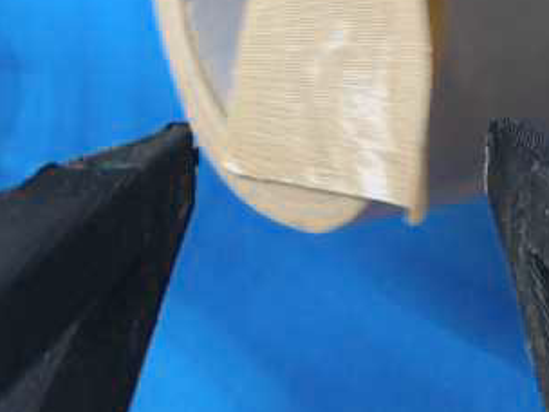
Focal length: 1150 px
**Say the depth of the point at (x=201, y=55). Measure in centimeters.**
24.5 centimeters.

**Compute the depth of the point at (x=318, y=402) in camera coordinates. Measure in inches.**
12.4 inches.

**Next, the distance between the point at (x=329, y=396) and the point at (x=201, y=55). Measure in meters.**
0.109 meters.

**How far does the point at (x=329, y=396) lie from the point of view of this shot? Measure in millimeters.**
309 millimeters.

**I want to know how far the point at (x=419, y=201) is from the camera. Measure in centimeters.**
18.2 centimeters.

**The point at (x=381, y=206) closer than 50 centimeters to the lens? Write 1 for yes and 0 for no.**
1

